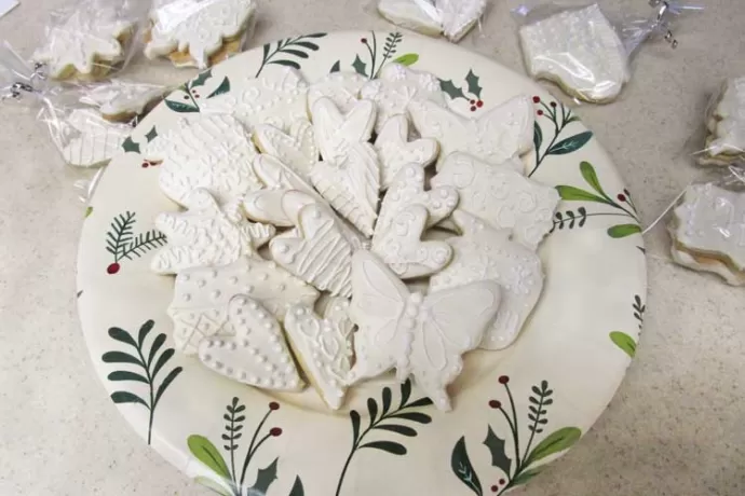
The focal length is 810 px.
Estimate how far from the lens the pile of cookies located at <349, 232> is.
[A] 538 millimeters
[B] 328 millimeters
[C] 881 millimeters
A
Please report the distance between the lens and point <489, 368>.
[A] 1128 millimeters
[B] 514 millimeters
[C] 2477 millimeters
B
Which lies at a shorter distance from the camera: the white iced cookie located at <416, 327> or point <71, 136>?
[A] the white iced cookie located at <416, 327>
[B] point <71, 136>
A
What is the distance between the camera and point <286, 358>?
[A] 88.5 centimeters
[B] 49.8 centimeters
B
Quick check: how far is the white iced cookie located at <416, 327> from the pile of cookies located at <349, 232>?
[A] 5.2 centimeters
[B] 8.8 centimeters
B
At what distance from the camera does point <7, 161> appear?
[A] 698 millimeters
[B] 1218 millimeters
A
